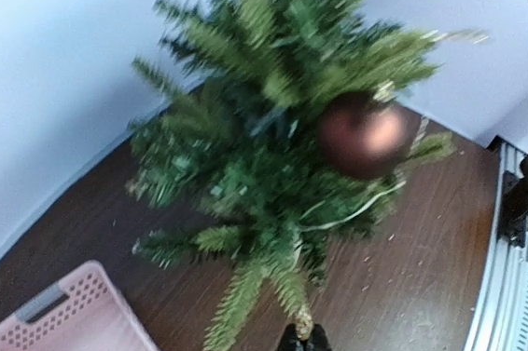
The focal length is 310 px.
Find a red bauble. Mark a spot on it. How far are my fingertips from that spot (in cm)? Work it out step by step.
Where the fingertips would meet: at (304, 338), depth: about 9.3 cm
Red bauble: at (366, 136), depth: about 14.5 cm
Forward = object depth - fingertip depth = 14.5 - 9.3 = 5.2 cm
Right of the fingertips: about 3.0 cm
Down from the fingertips: about -7.2 cm
Distance = sqrt(forward^2 + right^2 + down^2) = sqrt(5.2^2 + 3.0^2 + (-7.2)^2) = 9.4 cm
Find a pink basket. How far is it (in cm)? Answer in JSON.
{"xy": [76, 334], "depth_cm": 32.2}
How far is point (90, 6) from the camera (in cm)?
37.5
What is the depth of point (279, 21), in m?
0.147
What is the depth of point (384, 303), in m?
0.422
